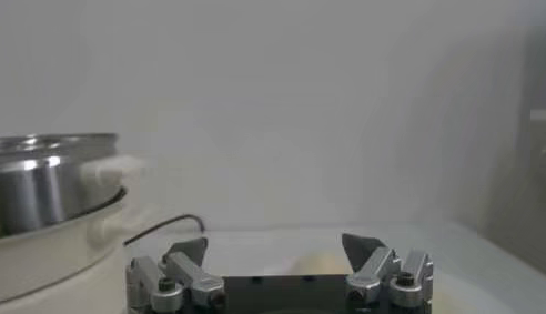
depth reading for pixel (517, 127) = 0.746 metres
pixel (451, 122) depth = 0.736 metres
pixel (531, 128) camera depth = 0.743 metres
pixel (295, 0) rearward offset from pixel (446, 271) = 0.140 metres
